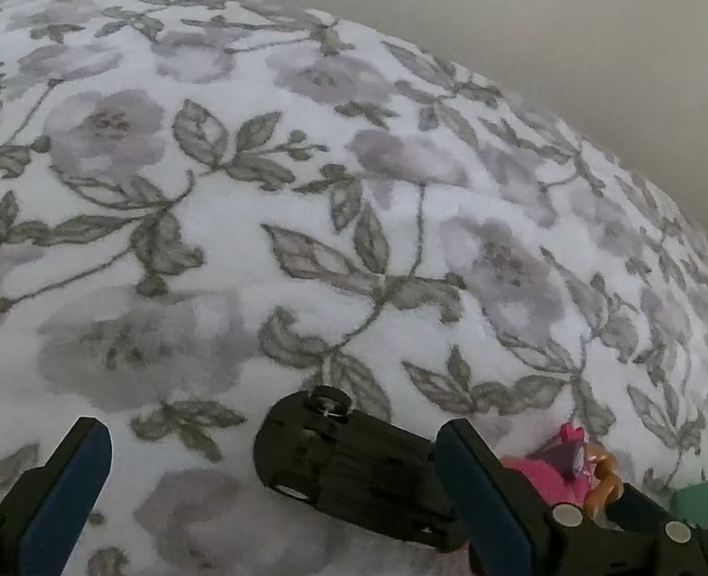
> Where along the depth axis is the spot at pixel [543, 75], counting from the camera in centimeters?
around 33.6 centimeters
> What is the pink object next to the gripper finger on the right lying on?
The pink object is lying on the white fabric with a floral pattern.
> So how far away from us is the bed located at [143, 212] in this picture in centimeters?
around 17.0 centimeters
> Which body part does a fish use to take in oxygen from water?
Its gills
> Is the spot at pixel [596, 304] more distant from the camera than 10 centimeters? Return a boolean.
true
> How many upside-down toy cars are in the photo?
One
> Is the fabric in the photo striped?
No
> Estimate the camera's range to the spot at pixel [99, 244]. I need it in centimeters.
around 15.6 centimeters
